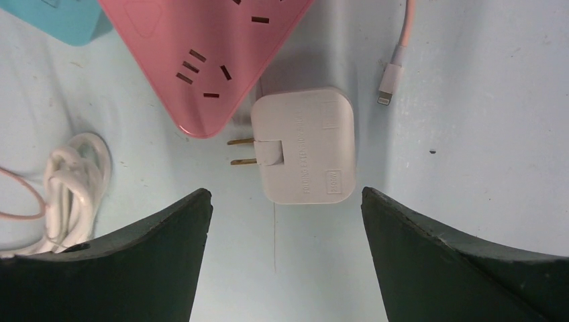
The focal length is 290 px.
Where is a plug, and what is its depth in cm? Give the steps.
Position in the image: (305, 144)
Edges: (299, 91), (310, 203)
Size in pixels = √((310 - 299)² + (203 - 91)²) = 113 px
Physical size ≈ 6.4 cm
Distance from the camera = focal length × physical size / size in pixels = 290 × 6.4 / 113 = 16.4 cm
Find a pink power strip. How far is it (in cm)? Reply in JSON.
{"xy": [201, 54], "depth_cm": 12.6}
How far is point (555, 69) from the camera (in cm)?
13.7
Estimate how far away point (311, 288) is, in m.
0.208
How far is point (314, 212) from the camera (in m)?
0.187
